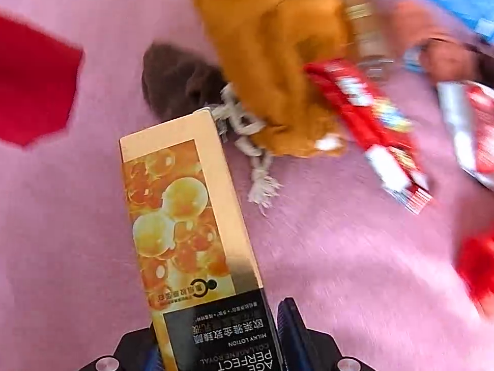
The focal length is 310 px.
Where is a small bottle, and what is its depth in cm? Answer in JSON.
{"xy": [364, 15], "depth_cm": 15.2}
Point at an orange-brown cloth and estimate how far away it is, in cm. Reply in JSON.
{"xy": [425, 35], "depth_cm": 14.1}
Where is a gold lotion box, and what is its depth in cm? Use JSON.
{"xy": [196, 254], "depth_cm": 9.9}
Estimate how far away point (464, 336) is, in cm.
13.3
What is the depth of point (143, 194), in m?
0.103
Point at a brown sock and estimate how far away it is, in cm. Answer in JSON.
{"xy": [180, 81], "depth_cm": 17.6}
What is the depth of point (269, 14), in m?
0.123
